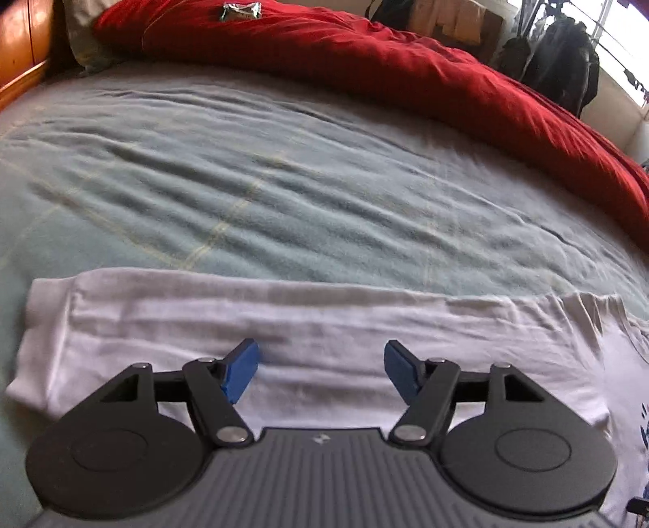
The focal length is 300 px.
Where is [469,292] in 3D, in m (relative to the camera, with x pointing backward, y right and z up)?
(-0.220, 0.117, -0.015)

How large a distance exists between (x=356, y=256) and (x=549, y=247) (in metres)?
0.266

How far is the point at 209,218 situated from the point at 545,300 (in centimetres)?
30.9

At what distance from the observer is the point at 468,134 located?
1.407 ft

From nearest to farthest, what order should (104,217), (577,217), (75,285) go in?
1. (75,285)
2. (104,217)
3. (577,217)

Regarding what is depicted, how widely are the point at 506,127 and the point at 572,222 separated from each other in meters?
0.194

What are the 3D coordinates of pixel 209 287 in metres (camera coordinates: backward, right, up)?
(-0.178, -0.069, -0.008)

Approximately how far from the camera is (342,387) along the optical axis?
0.157 meters

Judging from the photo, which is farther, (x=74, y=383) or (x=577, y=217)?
(x=577, y=217)

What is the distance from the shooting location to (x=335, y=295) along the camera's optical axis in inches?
7.63

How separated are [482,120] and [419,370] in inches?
18.99

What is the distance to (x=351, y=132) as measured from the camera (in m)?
0.343

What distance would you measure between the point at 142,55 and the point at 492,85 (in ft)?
2.352

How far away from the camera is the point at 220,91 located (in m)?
0.362

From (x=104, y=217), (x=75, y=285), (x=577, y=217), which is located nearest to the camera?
(x=75, y=285)

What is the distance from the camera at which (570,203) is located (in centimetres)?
39.4

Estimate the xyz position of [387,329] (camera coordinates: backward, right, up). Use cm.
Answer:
(-18.6, 4.2, -3.5)

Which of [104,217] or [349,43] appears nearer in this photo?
[104,217]

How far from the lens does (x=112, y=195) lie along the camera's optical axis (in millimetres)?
207

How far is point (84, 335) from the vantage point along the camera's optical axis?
137 mm

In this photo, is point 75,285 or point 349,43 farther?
point 349,43

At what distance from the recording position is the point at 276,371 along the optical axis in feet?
0.510

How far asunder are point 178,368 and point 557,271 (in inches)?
14.57
